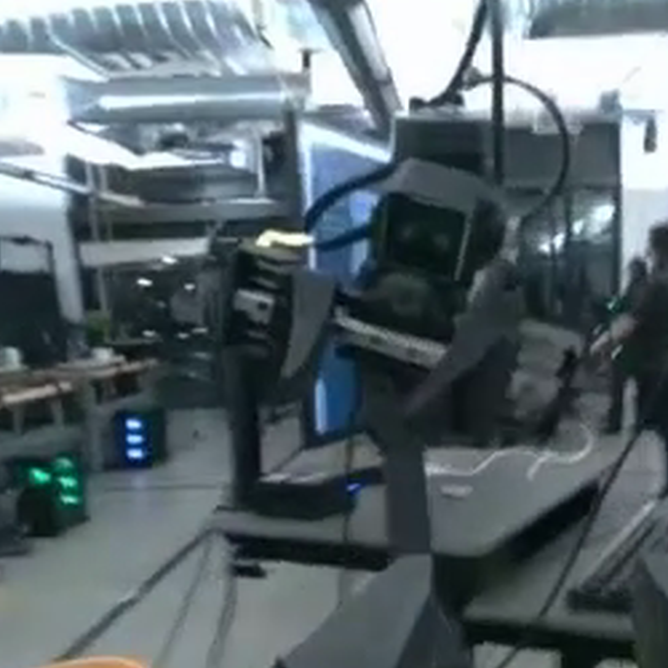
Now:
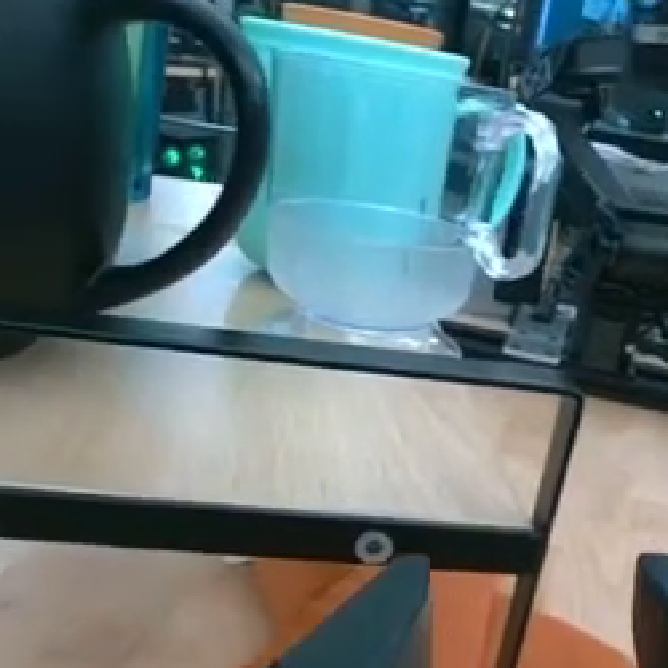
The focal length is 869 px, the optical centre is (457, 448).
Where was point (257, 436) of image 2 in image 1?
out of view
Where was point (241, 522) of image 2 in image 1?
out of view
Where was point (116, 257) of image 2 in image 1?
out of view
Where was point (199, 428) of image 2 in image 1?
out of view
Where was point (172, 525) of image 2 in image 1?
out of view
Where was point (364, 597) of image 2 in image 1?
on the gripper
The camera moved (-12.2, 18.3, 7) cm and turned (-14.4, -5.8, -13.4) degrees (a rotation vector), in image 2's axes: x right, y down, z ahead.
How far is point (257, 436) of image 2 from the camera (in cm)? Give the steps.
Same point in image 1: out of view, so can't triangulate
Depth ≈ 20.4 cm
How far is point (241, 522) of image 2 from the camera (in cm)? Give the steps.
Same point in image 1: out of view, so can't triangulate
Depth ≈ 17.3 cm
